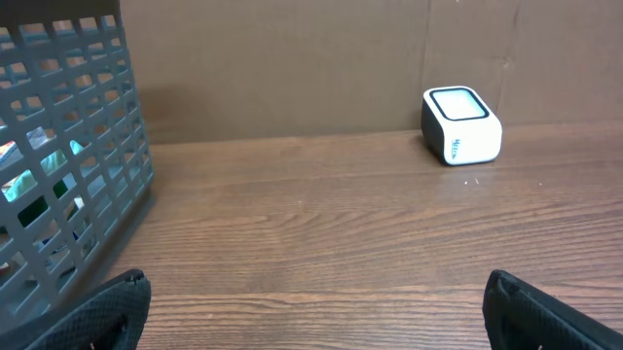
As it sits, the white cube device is 87 mm tall.
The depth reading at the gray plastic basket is 283 mm.
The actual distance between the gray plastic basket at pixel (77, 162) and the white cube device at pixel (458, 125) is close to 469 mm.
